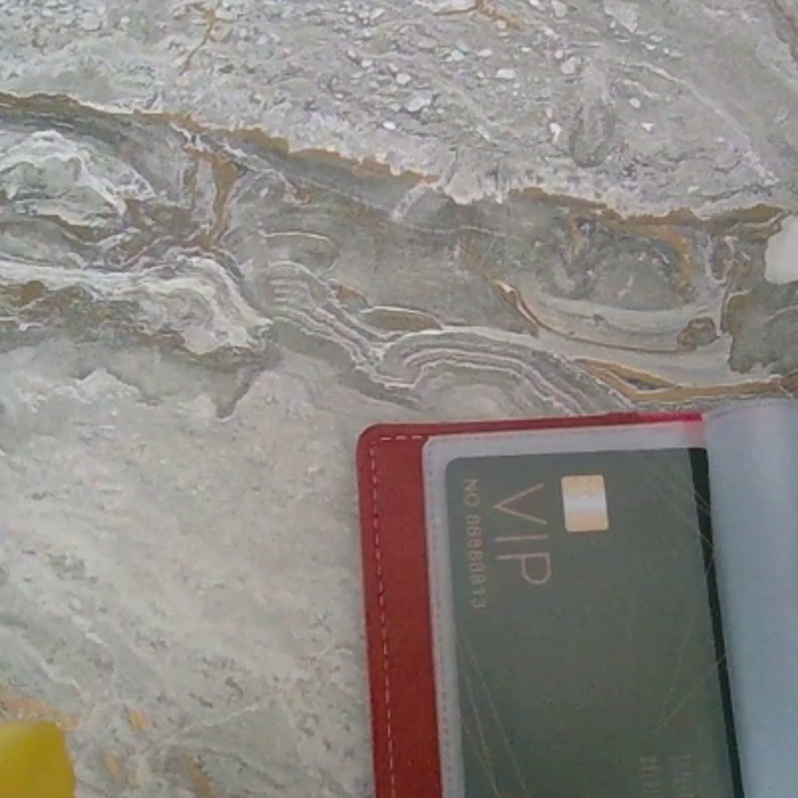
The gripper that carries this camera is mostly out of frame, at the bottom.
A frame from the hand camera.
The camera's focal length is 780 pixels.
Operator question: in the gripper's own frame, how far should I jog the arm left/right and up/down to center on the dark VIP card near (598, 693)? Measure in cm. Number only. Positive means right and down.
2.7, 3.0
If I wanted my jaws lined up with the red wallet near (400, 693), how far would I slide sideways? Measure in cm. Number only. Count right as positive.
-1.1
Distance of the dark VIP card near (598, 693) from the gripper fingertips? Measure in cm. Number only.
6.2
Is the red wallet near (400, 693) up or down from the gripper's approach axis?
down
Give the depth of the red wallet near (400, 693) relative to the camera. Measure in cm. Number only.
14.9
